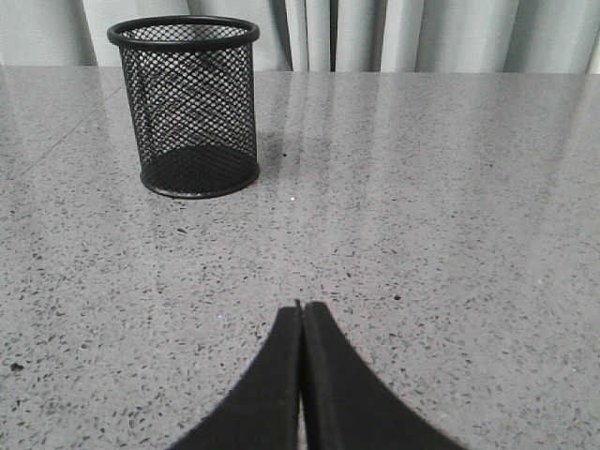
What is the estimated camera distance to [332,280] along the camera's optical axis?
0.738 ft

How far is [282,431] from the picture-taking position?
0.211ft

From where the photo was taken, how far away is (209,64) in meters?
0.252

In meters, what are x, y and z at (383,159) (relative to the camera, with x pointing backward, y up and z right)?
(-0.348, 0.042, 0.061)

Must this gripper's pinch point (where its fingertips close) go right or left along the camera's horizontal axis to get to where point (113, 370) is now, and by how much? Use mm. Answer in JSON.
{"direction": "left", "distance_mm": 74}

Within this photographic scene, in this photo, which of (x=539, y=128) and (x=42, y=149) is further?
(x=539, y=128)

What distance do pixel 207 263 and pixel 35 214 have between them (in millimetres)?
119

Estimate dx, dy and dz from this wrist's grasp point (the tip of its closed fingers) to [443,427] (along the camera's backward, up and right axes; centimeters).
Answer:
(-4.2, -4.2, 4.8)

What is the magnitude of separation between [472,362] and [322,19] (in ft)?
1.540

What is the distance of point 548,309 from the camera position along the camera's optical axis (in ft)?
0.691

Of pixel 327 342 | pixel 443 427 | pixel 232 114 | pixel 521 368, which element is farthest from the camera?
pixel 232 114

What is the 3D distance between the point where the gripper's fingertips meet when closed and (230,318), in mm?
92

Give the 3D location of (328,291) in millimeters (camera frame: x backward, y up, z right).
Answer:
(-219, -36, 12)

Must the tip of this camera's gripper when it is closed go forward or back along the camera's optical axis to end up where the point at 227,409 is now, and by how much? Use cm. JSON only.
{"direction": "back", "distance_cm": 4.6}

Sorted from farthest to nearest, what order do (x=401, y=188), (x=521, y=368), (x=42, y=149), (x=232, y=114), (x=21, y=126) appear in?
(x=21, y=126), (x=42, y=149), (x=401, y=188), (x=232, y=114), (x=521, y=368)

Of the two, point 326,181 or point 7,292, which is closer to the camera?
point 7,292

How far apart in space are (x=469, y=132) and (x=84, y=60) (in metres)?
0.487

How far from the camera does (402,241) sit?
0.255 m

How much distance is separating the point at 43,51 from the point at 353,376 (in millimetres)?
641

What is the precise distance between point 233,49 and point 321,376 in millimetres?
216

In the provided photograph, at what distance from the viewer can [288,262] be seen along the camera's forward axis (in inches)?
9.36

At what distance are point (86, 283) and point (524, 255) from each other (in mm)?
223

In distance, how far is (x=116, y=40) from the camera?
9.89 inches

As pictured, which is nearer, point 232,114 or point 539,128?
point 232,114

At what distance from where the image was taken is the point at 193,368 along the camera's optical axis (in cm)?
17.9

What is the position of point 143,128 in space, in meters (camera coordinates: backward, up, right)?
(-0.277, 0.052, -0.096)

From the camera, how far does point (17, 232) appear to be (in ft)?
0.844
